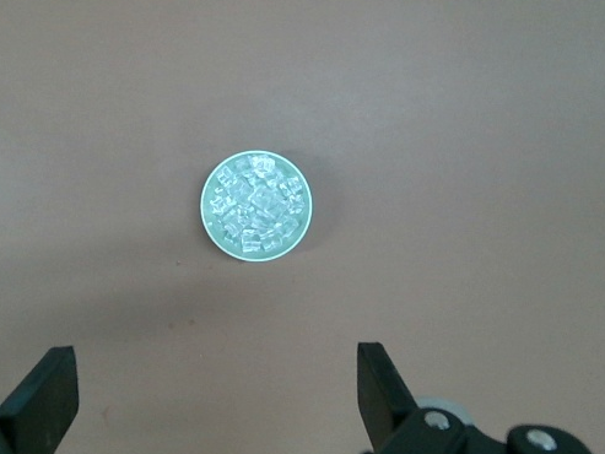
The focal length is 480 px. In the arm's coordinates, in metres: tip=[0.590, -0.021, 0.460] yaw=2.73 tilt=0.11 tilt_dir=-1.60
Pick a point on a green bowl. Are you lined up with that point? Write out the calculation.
Green bowl: at (255, 201)
Where the gripper would land: (252, 224)
Offset right in the image ≈ 0.004 m
Offset up in the image ≈ 0.028 m
Image right, in the arm's axes = (cos(yaw), sin(yaw)) = (cos(2.73), sin(2.73)) = (-0.916, 0.400)
Image up, in the arm's axes = (-sin(yaw), cos(yaw)) = (-0.400, -0.916)
Move = offset right × image right + offset up × image up = 0.004 × (-0.916, 0.400) + 0.028 × (-0.400, -0.916) = (-0.015, -0.024) m
New position = tip + move = (0.590, -0.021) + (-0.015, -0.024) = (0.575, -0.045) m
Length of the move = √((-0.015)² + (-0.024)²) = 0.028 m
Lined up (within 0.02 m)? 0.028 ≥ 0.02, so no
